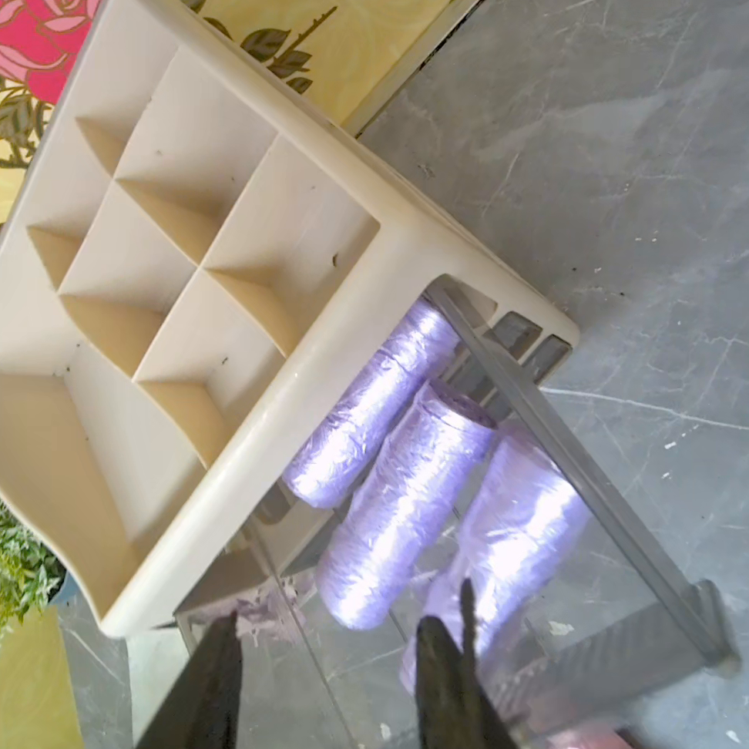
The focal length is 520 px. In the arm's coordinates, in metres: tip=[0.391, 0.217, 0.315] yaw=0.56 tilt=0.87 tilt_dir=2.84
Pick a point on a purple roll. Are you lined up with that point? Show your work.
Purple roll: at (439, 440)
Spot straight below the gripper: (514, 547)
Offset right in the picture ≈ -0.025 m
Offset up in the picture ≈ 0.035 m
Picture right, in the arm's axes = (cos(yaw), sin(yaw)) = (cos(0.56), sin(0.56)) = (0.847, 0.531)
Picture up, in the arm's axes = (-sin(yaw), cos(yaw)) = (-0.531, 0.847)
Move = offset right × picture right + offset up × picture up = -0.025 × (0.847, 0.531) + 0.035 × (-0.531, 0.847) = (-0.040, 0.016) m
Goal = tip + move = (0.391, 0.217) + (-0.040, 0.016) = (0.351, 0.233) m
Length of the move = √((-0.040)² + 0.016²) = 0.043 m
Lined up (within 0.02 m)? 0.043 ≥ 0.02, so no
